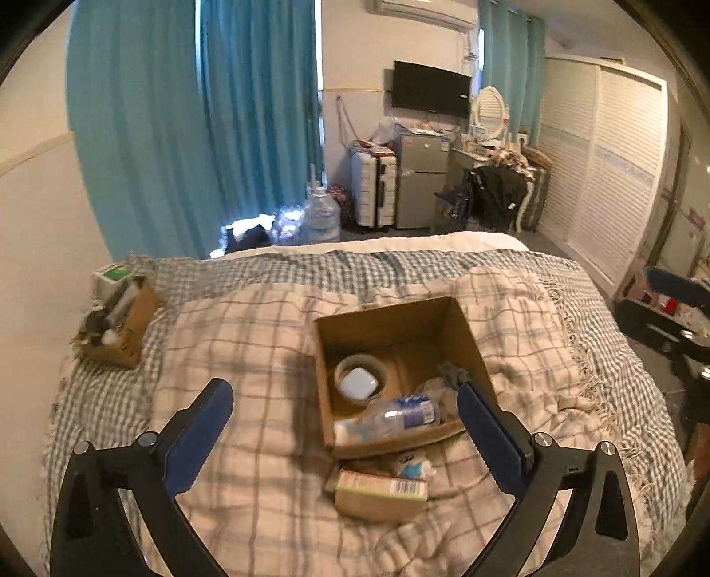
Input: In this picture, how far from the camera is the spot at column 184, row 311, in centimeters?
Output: 49.5
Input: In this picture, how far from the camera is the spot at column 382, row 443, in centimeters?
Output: 27.3
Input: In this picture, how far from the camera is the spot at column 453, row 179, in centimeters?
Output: 201.0
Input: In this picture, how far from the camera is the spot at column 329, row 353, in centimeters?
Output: 44.2
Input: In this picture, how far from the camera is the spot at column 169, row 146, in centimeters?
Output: 109.3
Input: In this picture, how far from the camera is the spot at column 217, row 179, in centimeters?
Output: 197.2
